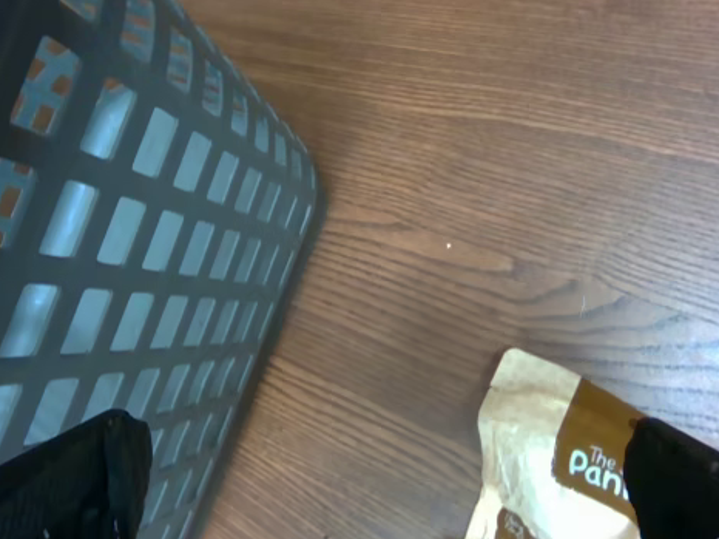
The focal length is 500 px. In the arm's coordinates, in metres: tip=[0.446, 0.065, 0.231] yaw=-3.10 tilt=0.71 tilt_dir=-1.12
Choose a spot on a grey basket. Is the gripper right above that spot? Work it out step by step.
Grey basket: at (108, 207)
Spot straight below the gripper: (495, 384)
Error right in the picture ≈ -0.116 m
Error up in the picture ≈ 0.068 m
Picture right, in the arm's axes = (cos(yaw), sin(yaw)) = (cos(-3.10), sin(-3.10)) = (-0.999, -0.042)
Picture up, in the arm's axes = (-sin(yaw), cos(yaw)) = (0.042, -0.999)
Move = error right · picture right + error up · picture up = -0.116 · (-0.999, -0.042) + 0.068 · (0.042, -0.999) = (0.119, -0.063) m
New position = tip + move = (0.446, 0.065) + (0.119, -0.063) = (0.565, 0.002) m
Distance to move = √(0.119² + (-0.063)²) = 0.135 m
Lined up (within 0.02 m)? 0.135 ≥ 0.02, so no
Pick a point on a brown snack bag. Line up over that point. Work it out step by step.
Brown snack bag: at (554, 423)
Spot straight below the gripper: (495, 384)
Error right in the picture ≈ 0.032 m
Error up in the picture ≈ -0.018 m
Picture right, in the arm's axes = (cos(yaw), sin(yaw)) = (cos(-3.10), sin(-3.10)) = (-0.999, -0.042)
Picture up, in the arm's axes = (-sin(yaw), cos(yaw)) = (0.042, -0.999)
Move = error right · picture right + error up · picture up = 0.032 · (-0.999, -0.042) + (-0.018) · (0.042, -0.999) = (-0.033, 0.017) m
New position = tip + move = (0.446, 0.065) + (-0.033, 0.017) = (0.413, 0.082) m
Distance to move = √((-0.033)² + 0.017²) = 0.037 m
Lined up before moving (within 0.02 m)? 0.037 ≥ 0.02, so no
